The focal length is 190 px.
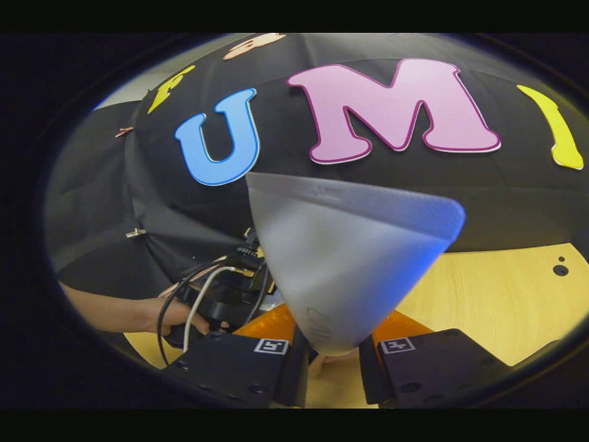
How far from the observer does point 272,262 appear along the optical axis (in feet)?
0.22

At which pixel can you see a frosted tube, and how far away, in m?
(342, 264), 0.050 m

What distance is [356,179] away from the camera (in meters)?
0.35

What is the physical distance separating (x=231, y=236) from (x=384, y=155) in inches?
21.34

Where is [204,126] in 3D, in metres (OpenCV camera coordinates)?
(-0.284, -0.317, 0.409)

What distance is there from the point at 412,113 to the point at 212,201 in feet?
1.92

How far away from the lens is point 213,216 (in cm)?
57.5

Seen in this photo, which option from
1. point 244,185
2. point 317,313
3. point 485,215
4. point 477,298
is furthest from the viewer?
point 244,185

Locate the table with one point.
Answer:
(508, 294)

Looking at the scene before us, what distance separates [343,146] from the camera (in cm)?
31.9

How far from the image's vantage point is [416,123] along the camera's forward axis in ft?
0.73

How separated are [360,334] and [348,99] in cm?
37.6

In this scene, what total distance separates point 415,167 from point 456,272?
26.8 centimetres

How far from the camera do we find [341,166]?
0.35 m

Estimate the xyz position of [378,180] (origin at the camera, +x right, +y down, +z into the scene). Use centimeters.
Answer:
(15.8, -9.3, 32.5)

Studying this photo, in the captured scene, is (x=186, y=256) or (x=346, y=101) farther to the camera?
(x=186, y=256)

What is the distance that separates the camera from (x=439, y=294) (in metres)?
0.23

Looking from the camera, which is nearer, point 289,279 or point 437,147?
point 289,279

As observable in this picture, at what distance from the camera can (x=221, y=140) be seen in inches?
16.91
